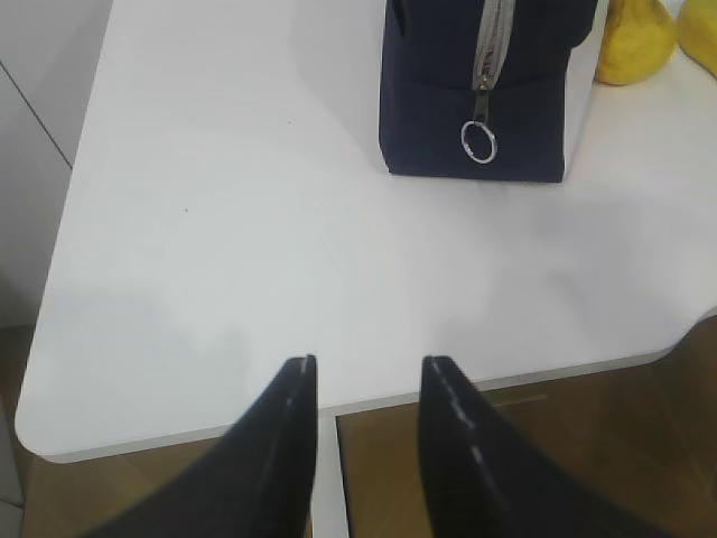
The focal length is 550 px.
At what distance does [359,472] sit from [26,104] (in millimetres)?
774

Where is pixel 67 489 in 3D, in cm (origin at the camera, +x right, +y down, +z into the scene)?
(-54.0, 44.3, 103.4)

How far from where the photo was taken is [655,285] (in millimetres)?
368

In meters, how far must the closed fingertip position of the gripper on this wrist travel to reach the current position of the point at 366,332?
0.244

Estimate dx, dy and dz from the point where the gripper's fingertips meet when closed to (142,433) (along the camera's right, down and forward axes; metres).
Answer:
(-0.132, 0.074, 0.213)

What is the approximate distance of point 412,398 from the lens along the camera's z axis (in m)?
0.333

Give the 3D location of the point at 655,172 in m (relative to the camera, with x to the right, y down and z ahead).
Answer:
(0.225, -0.060, 0.422)

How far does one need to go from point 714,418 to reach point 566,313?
934 mm

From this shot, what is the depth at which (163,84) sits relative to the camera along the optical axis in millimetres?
513

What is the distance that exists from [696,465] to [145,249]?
42.17 inches

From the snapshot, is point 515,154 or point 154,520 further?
point 515,154

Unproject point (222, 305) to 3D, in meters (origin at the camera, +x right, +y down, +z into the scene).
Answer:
(-0.093, 0.037, 0.379)

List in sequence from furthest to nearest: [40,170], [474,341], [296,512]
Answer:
[40,170] > [474,341] > [296,512]

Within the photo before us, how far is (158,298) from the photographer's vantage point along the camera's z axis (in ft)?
1.261

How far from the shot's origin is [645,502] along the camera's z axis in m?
0.999

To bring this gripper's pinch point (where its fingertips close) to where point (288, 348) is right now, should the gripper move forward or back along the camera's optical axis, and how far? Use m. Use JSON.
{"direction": "forward", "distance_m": 0.239}

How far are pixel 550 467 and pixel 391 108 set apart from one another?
0.334 meters

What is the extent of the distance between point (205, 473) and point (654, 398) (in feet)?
3.989

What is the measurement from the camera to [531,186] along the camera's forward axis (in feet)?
1.389

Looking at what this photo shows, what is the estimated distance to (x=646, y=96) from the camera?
471mm

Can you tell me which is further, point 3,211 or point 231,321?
point 3,211

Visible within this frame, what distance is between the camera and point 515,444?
83 mm

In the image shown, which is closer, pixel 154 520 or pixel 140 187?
pixel 154 520

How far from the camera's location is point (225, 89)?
50.6 centimetres

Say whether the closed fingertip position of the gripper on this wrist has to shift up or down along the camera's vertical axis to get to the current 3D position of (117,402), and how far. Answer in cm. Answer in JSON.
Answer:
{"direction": "down", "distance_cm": 5.9}

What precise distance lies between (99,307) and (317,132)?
0.715 feet

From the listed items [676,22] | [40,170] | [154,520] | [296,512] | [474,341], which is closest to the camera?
[154,520]
